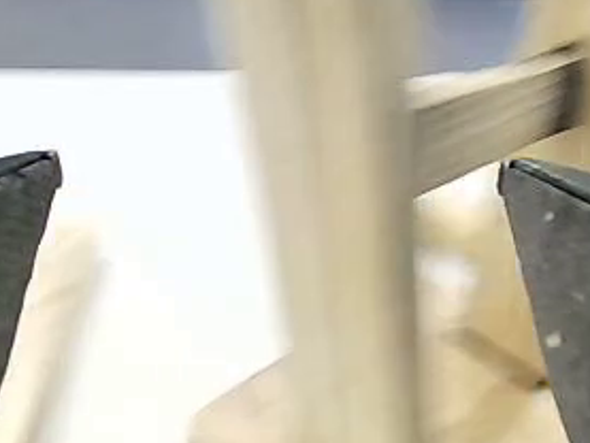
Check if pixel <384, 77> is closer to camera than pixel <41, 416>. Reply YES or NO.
YES
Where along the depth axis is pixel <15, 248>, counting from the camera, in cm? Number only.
8.7
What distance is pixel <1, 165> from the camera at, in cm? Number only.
8.7
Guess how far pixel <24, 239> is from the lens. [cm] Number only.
9.0
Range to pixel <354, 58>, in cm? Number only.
11.5
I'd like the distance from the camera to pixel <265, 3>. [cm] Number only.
11.9
